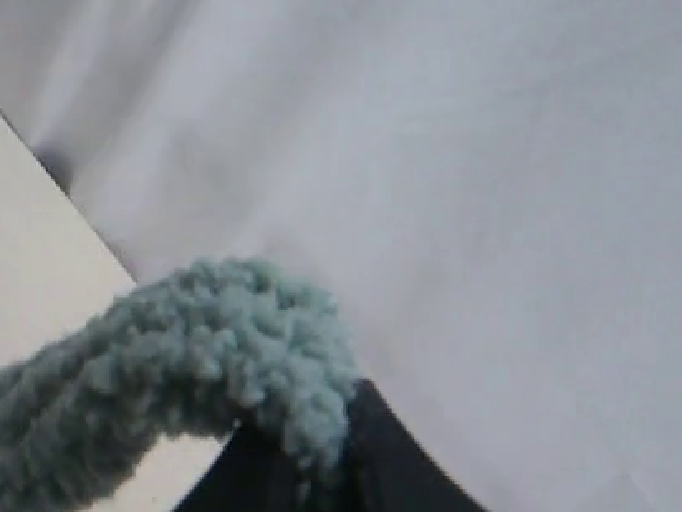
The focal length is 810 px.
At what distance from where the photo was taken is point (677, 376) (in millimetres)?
467

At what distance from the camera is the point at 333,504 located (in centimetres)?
9.7

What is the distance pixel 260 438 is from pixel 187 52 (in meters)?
0.488

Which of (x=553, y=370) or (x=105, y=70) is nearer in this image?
(x=553, y=370)

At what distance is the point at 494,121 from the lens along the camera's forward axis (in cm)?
48.5

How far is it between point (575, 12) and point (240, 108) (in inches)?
8.44

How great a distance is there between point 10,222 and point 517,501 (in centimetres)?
38.1

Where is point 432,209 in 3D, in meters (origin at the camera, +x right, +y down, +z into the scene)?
(0.056, -0.028, 0.506)

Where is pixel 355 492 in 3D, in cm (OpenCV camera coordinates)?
(0.2, 2.6, 9.1)

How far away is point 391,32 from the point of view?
1.627 ft

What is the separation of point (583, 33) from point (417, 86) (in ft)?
0.313

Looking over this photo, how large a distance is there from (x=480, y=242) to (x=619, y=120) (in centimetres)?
10.2

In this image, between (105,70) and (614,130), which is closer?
(614,130)

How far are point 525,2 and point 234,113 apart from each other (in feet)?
0.645

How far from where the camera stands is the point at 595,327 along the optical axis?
48.1cm

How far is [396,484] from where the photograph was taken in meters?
0.087

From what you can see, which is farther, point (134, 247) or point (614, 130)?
point (134, 247)

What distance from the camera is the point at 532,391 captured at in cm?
50.1

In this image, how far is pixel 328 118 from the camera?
1.712 ft

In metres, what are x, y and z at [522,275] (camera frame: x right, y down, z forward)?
(0.107, 0.012, 0.492)

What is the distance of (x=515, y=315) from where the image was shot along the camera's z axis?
49.7 centimetres
